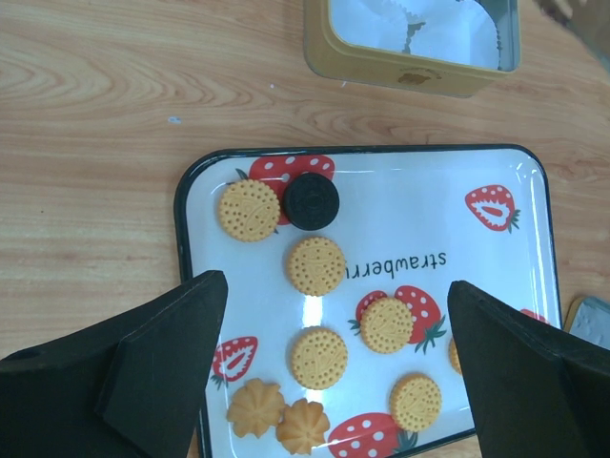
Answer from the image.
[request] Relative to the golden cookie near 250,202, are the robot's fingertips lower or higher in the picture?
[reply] The robot's fingertips are lower in the picture.
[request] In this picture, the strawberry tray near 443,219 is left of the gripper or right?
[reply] Right, I think.
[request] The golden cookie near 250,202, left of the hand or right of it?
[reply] I'd say left.
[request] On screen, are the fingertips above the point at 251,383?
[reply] Yes.
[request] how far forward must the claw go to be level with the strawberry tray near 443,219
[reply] 17.8 centimetres along the approach axis.
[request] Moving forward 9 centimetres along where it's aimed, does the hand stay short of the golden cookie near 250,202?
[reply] Yes.
